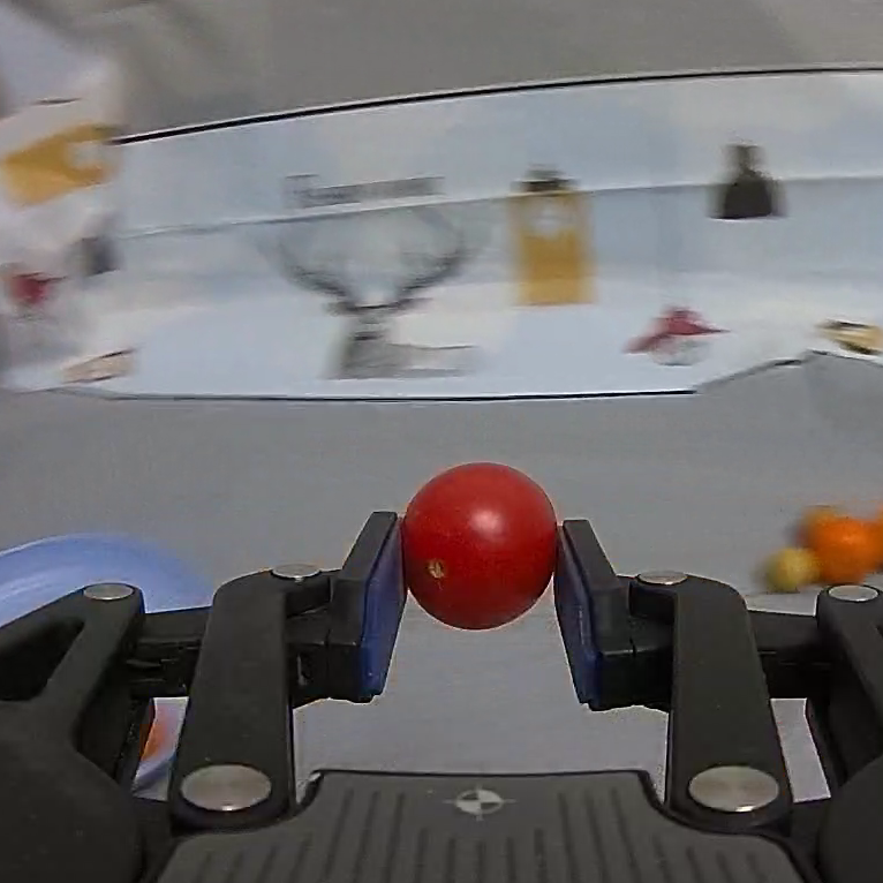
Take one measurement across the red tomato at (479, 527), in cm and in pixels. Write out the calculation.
True size: about 2.6 cm
Edges: (479, 463), (479, 628)
Size in pixels = 628 - 463 = 165 px
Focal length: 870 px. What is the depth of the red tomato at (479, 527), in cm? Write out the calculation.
Distance from the camera = focal length * true size / size in pixels = 870 * 2.6 / 165 = 13.7 cm
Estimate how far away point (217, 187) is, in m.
0.732
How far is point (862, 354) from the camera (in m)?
0.577
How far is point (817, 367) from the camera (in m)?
0.563
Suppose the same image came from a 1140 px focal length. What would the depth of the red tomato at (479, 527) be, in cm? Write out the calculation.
Distance from the camera = focal length * true size / size in pixels = 1140 * 2.6 / 165 = 18.0 cm
